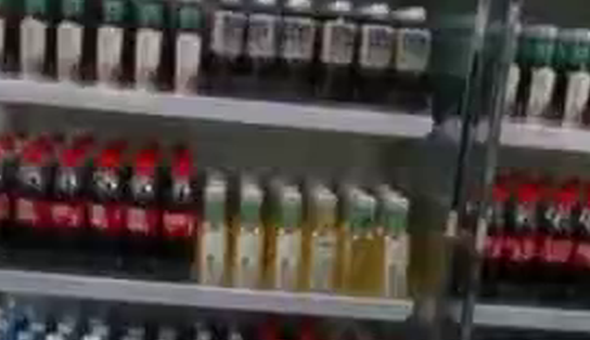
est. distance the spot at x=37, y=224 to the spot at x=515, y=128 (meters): 0.93
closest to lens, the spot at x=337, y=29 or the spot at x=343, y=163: spot at x=337, y=29
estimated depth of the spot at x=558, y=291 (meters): 1.49
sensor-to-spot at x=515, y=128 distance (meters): 1.42
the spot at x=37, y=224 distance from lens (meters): 1.33
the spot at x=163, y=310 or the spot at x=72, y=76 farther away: spot at x=163, y=310
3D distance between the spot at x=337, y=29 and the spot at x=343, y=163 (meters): 0.39
